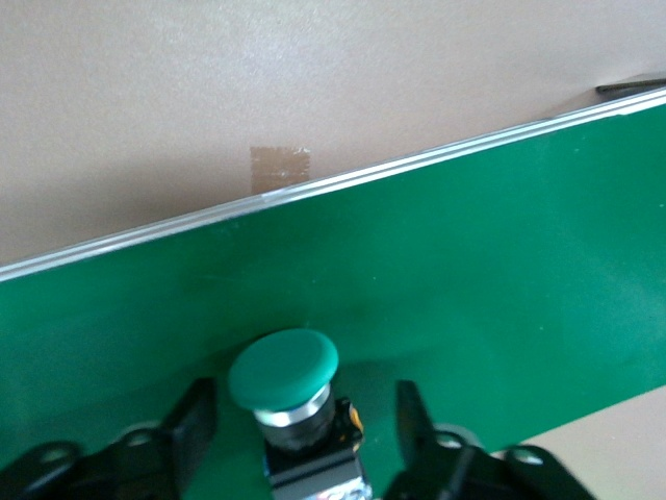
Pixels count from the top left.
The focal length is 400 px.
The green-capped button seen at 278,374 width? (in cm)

About 3.8 centimeters.

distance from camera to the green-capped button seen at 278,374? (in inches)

About 5.4 inches.

